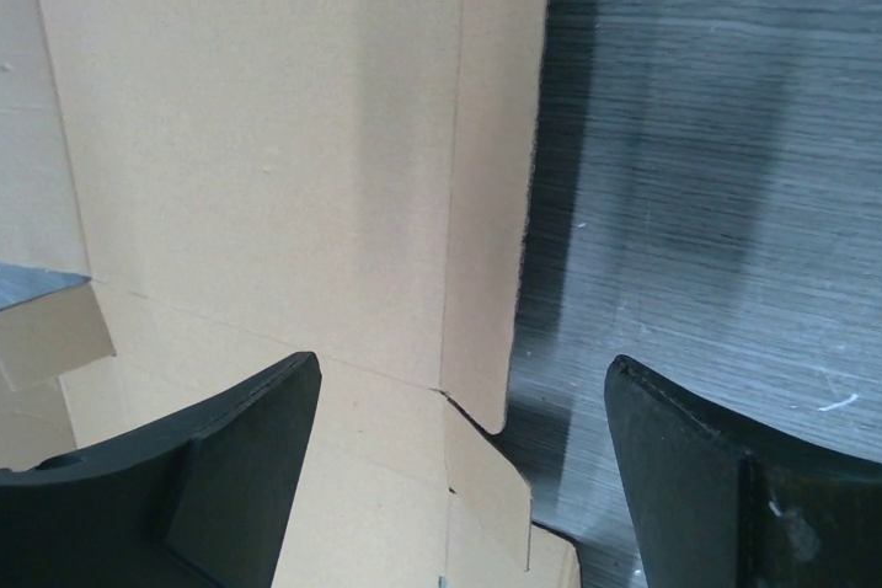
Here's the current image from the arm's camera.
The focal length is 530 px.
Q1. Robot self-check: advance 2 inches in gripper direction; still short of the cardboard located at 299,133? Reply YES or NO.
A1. YES

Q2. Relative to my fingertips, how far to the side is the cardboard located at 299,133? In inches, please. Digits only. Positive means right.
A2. -2.8

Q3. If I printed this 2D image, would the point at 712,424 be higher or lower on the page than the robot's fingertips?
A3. lower

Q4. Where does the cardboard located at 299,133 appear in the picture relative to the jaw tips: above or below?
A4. above

